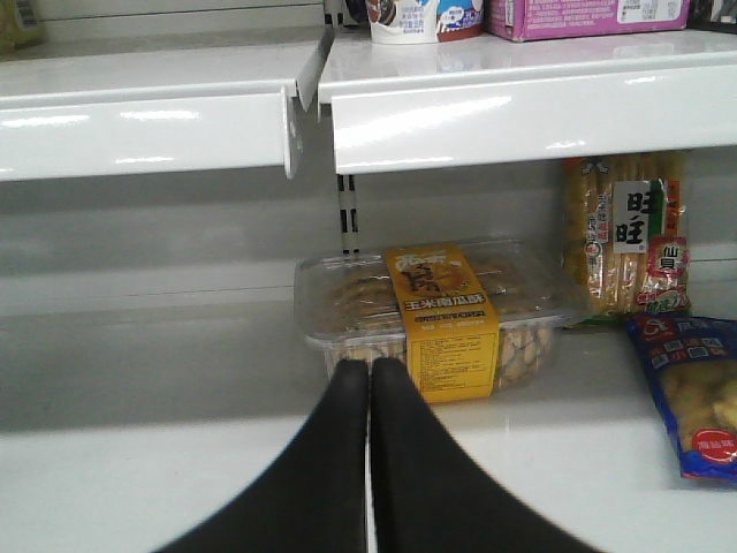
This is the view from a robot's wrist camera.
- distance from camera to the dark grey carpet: No dark grey carpet in this image
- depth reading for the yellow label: 0.442 m
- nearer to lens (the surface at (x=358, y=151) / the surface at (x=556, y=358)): The surface at (x=358, y=151)
